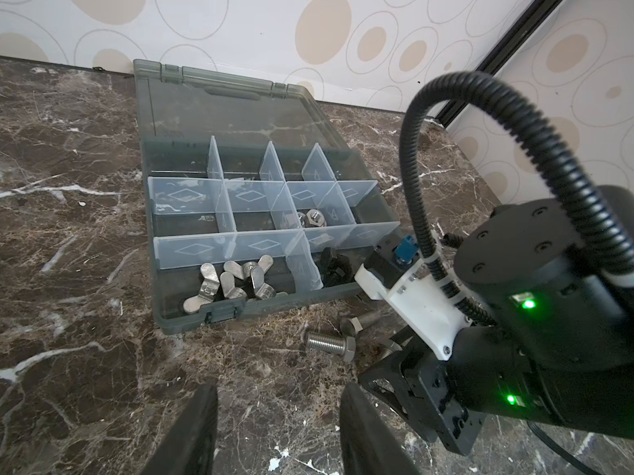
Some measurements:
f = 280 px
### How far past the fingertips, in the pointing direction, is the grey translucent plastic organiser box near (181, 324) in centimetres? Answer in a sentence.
In the gripper's forward direction, the gap from the tips to the grey translucent plastic organiser box near (181, 324) measures 10.3cm.

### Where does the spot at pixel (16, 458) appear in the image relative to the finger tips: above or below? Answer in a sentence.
The spot at pixel (16, 458) appears below the finger tips in the image.

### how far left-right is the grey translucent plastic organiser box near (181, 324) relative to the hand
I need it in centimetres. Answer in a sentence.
Measured left/right from the fingertips, the grey translucent plastic organiser box near (181, 324) sits 7.5cm left.

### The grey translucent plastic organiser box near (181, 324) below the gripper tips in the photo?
No.

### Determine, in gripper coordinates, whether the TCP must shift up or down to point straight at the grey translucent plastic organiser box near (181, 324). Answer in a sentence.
In the gripper frame, pointing straight at the grey translucent plastic organiser box near (181, 324) requires the gripper to move down.

